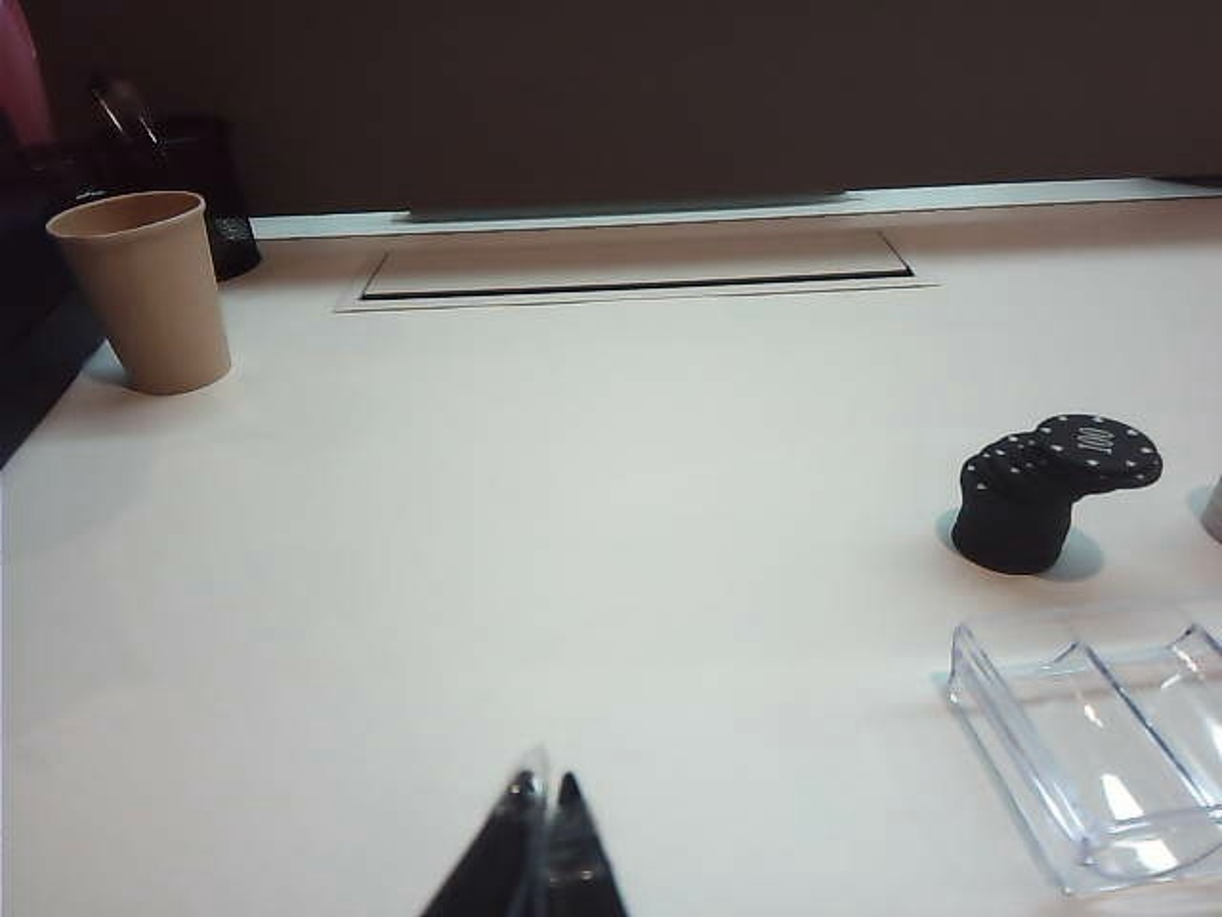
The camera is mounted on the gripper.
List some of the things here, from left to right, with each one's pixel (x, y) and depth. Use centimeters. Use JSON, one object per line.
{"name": "brown paper cup", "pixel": [142, 260], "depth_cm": 43.2}
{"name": "black mesh pen holder", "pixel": [191, 153], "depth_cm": 58.2}
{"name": "black poker chip", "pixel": [1020, 490], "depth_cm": 30.7}
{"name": "clear plastic tray", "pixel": [1100, 726], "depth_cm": 26.6}

